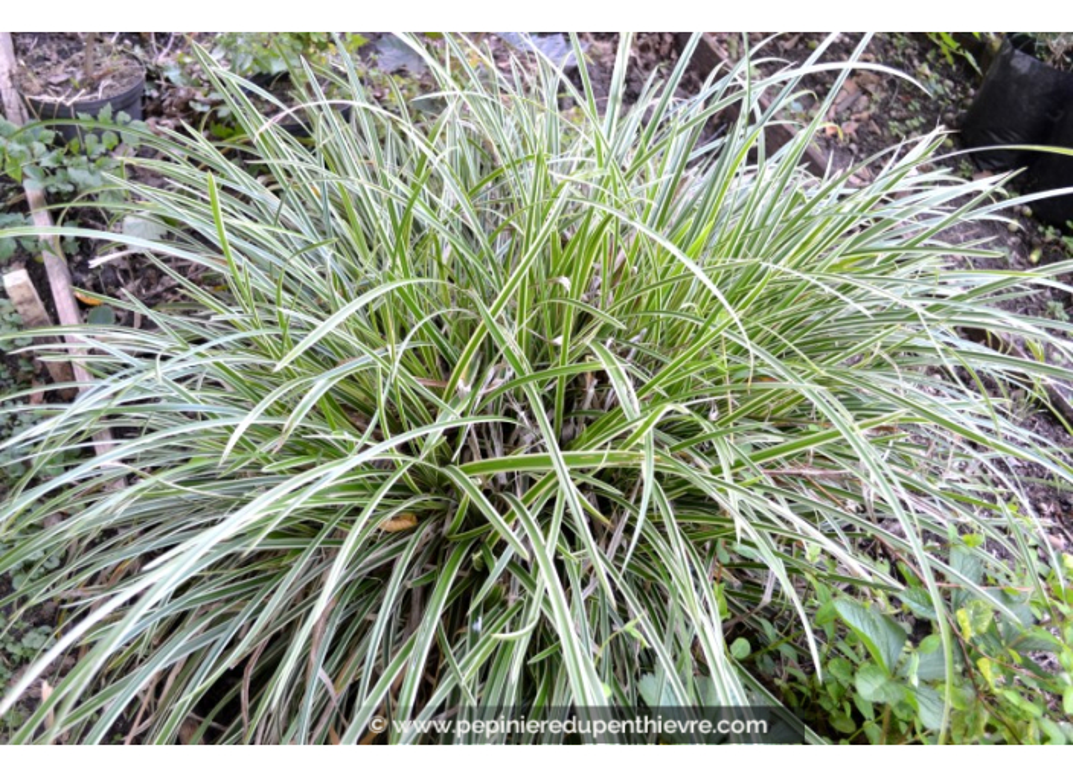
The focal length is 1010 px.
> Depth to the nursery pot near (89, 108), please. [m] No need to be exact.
1.4
